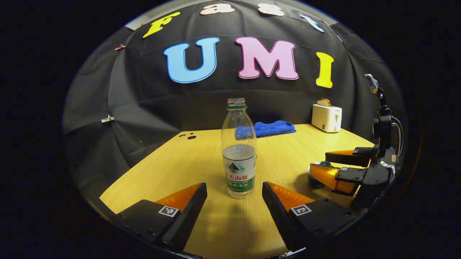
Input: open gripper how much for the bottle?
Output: approximately 5.4 cm
